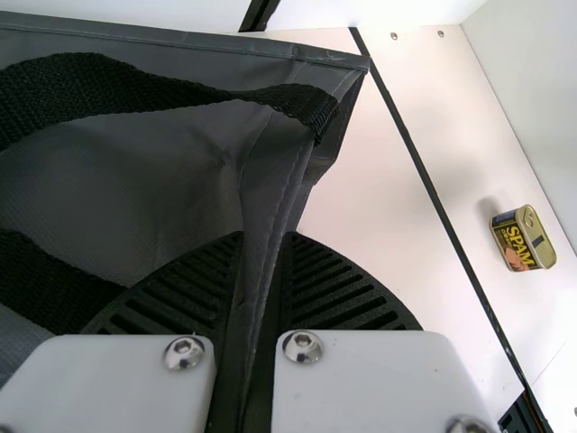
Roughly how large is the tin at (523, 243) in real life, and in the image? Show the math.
Real span ≈ 9.5 cm
Edges: (508, 211), (536, 269)
Apparent span = √((536 - 508)² + (269 - 211)²) = 64 px
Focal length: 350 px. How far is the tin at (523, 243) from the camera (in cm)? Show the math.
Distance = focal length · real span / apparent span = 350 · 9.5 / 64 = 52.0 cm
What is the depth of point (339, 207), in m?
0.446
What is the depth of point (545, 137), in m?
0.649
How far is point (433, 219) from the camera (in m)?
0.518
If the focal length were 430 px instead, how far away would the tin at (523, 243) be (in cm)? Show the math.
Distance = focal length · real span / apparent span = 430 · 9.5 / 64 = 63.8 cm
